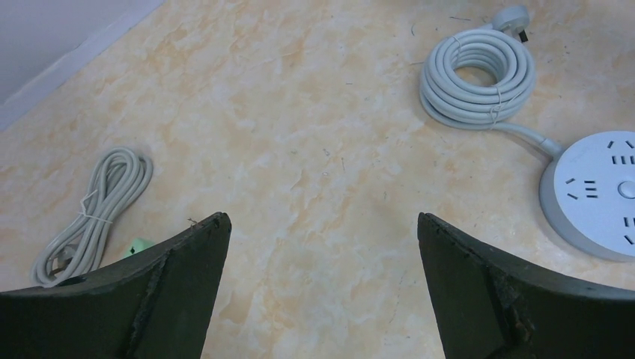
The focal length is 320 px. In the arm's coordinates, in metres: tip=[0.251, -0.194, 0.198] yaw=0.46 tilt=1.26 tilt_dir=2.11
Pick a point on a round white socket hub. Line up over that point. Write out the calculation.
Round white socket hub: at (587, 182)
Spot straight below the gripper: (370, 267)
Offset right in the picture ≈ 0.189 m
Offset up in the picture ≈ 0.061 m
Picture right, in the arm's axes = (cos(yaw), sin(yaw)) = (cos(0.46), sin(0.46)) = (0.896, 0.444)
Picture up, in the arm's axes = (-sin(yaw), cos(yaw)) = (-0.444, 0.896)
Move = offset right · picture right + offset up · picture up = 0.189 · (0.896, 0.444) + 0.061 · (-0.444, 0.896) = (0.142, 0.139) m
Target = tip + move = (0.251, -0.194) + (0.142, 0.139) = (0.393, -0.055) m
Length of the move = √(0.142² + 0.139²) = 0.199 m
Lined up already (within 0.02 m)? 0.199 ≥ 0.02, so no
